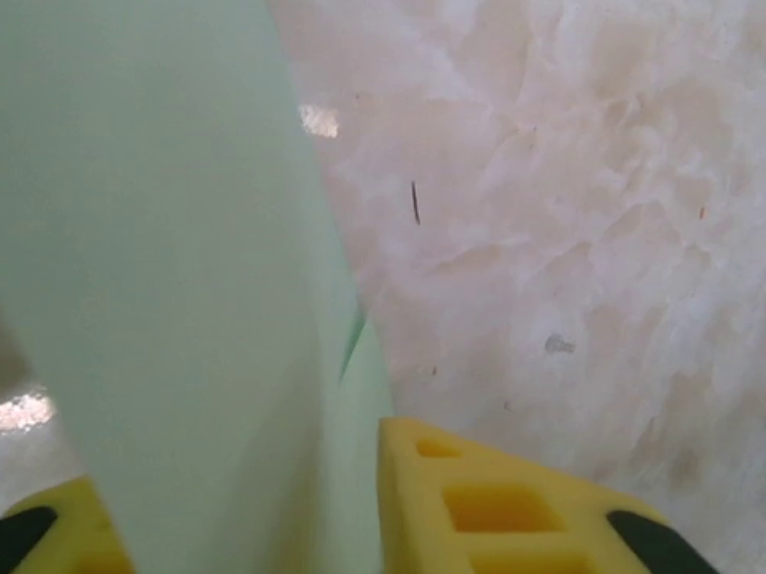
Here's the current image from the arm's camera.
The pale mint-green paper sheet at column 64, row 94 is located 3 inches from the end effector's fingertips.
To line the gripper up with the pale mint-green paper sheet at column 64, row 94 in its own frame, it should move 2 inches to the left and 2 inches up.
